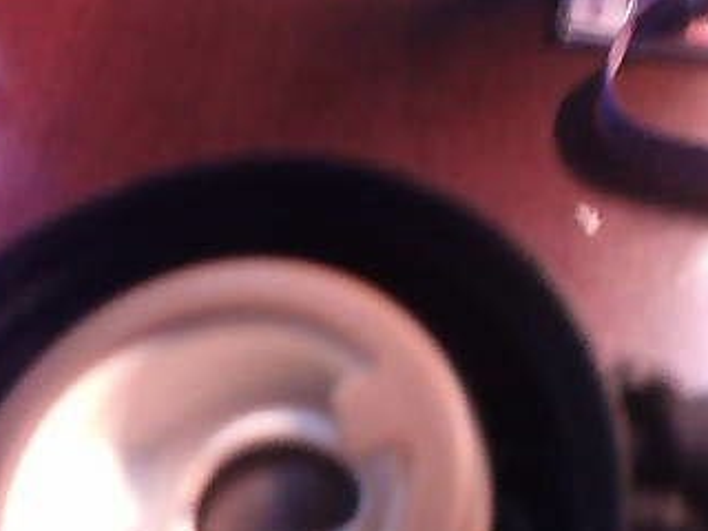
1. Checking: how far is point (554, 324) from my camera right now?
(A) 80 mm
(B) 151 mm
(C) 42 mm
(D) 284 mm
A
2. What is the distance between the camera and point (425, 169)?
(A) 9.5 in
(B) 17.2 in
A
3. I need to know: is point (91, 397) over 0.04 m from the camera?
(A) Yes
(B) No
A
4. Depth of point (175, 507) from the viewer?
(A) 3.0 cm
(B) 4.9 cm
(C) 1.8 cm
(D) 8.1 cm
D
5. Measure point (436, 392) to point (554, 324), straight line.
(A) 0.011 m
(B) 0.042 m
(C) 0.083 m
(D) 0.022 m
A
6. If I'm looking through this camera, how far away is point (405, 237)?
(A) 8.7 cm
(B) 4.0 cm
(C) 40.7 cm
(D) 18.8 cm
A
